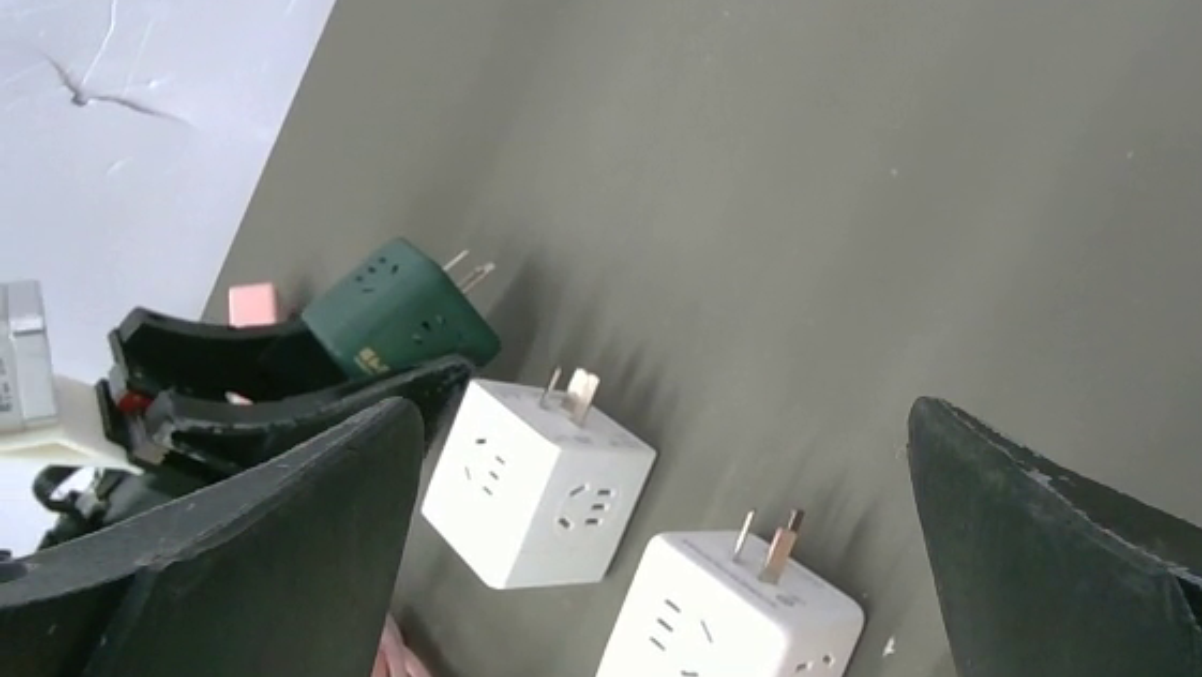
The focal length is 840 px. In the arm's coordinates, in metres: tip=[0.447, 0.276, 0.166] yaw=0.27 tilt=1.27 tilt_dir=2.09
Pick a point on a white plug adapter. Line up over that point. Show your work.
White plug adapter: at (731, 639)
Going straight down, the gripper lands at: (961, 482)
Gap right in the image ~ -0.052 m
Gap up in the image ~ -0.045 m
Image right, in the arm's axes = (cos(yaw), sin(yaw)) = (cos(0.27), sin(0.27)) = (0.964, 0.267)
Image up, in the arm's axes = (-sin(yaw), cos(yaw)) = (-0.267, 0.964)
Move = gap right * image right + gap up * image up = -0.052 * (0.964, 0.267) + (-0.045) * (-0.267, 0.964) = (-0.038, -0.057) m
Target = tip + move = (0.447, 0.276) + (-0.038, -0.057) = (0.409, 0.219) m
Length of the move = sqrt((-0.038)**2 + (-0.057)**2) = 0.069 m
Lined up before the move (within 0.02 m)? 0.069 >= 0.02, so no
